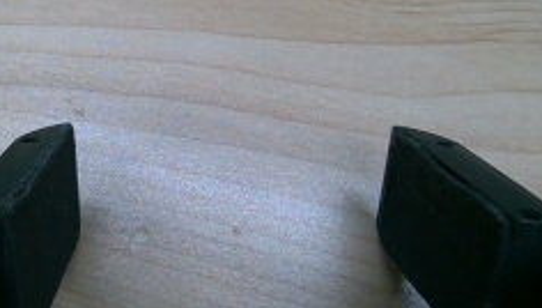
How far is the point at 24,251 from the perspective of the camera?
64 mm

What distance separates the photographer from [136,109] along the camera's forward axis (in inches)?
4.54

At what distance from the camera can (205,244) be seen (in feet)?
0.337

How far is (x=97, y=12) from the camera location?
12.7 centimetres

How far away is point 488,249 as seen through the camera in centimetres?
7.1

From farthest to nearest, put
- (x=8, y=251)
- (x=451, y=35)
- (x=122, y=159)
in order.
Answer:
(x=451, y=35) → (x=122, y=159) → (x=8, y=251)

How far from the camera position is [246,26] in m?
0.132

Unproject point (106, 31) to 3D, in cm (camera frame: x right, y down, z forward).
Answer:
(-4.3, -3.2, 12.5)

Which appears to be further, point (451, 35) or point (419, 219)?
point (451, 35)

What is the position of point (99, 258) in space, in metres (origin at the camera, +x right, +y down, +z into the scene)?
(-0.035, 0.021, 0.098)

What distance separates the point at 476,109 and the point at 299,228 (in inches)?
2.16

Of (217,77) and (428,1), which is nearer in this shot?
(217,77)

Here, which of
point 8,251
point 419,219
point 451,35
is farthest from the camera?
point 451,35

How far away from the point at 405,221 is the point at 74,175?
0.192 feet

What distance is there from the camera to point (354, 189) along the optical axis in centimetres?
11.4

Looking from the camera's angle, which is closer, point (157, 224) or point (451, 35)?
point (157, 224)

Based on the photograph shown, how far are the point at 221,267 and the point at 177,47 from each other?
0.058m

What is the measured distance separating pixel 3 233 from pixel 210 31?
84 millimetres

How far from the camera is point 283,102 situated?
122 millimetres

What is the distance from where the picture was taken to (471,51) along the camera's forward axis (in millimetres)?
138

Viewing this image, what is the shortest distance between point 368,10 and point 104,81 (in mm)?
73

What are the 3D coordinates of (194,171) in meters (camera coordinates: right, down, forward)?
(-0.017, 0.004, 0.110)

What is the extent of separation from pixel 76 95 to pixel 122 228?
0.119 feet
